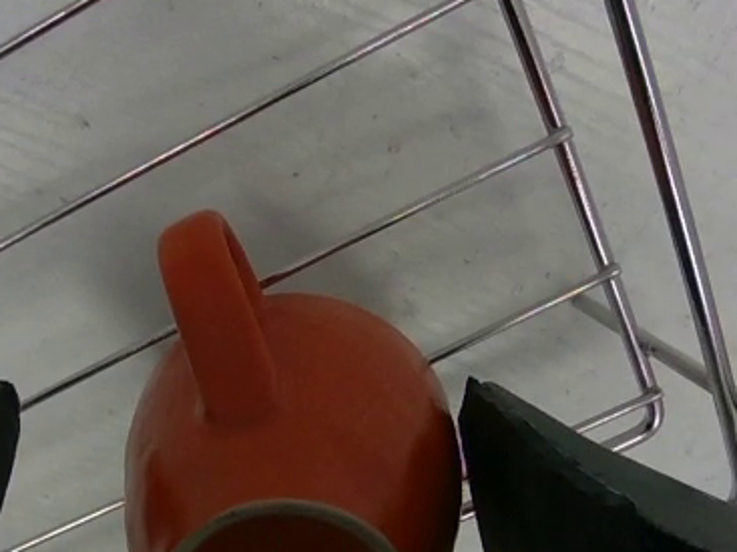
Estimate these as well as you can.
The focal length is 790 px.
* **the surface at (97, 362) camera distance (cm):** 17.6
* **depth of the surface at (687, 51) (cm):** 17.0
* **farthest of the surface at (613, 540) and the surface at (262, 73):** surface at (262, 73)
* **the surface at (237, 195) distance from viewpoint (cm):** 16.7
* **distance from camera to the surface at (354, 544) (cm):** 10.4
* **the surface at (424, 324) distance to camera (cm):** 18.5
